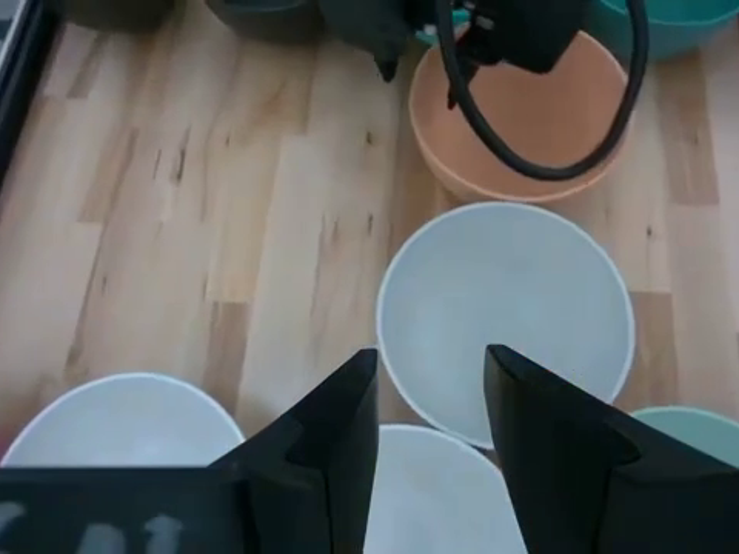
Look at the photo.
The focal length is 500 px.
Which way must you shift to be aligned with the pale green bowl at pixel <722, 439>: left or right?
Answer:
right
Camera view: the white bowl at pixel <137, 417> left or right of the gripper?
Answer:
left
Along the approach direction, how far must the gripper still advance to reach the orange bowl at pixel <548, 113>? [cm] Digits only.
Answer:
30.9
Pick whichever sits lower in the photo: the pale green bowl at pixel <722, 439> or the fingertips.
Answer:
The pale green bowl at pixel <722, 439>
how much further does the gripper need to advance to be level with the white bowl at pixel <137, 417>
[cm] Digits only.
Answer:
16.2
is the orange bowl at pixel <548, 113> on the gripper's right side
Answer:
Yes
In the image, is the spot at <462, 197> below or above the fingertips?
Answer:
Above
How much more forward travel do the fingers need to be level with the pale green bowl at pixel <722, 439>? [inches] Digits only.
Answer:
4.9
